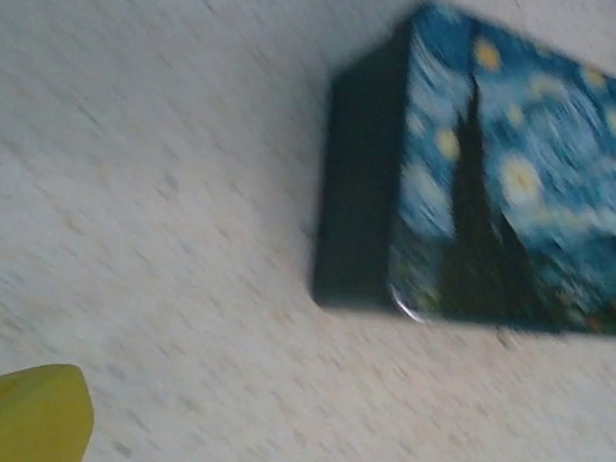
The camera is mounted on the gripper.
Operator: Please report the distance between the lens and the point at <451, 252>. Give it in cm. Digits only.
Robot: 21.1
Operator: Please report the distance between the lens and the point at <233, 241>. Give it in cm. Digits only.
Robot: 25.5
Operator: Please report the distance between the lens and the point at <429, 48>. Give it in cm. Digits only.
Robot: 21.7
